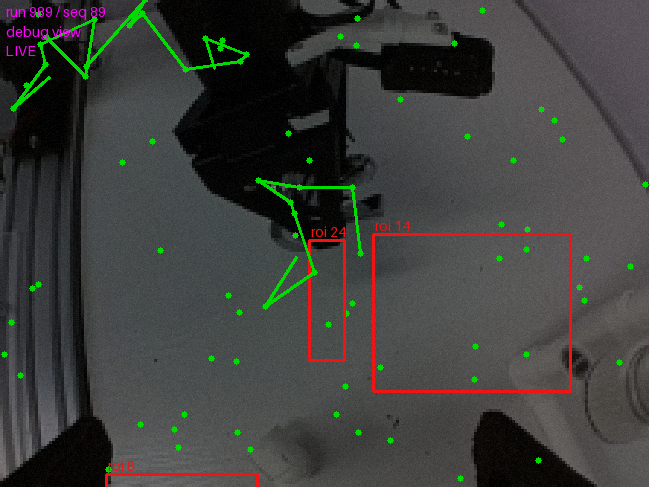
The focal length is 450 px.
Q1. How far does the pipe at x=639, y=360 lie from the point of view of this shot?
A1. 131 mm from the camera.

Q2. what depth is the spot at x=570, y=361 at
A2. Close to 255 mm.

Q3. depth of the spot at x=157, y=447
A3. 332 mm or so.

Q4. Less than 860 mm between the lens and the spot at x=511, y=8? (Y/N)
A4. Y

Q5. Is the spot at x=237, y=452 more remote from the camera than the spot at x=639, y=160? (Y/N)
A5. N

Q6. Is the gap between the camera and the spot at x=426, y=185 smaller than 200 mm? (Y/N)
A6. N

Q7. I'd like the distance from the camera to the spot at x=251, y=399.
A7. Around 361 mm.

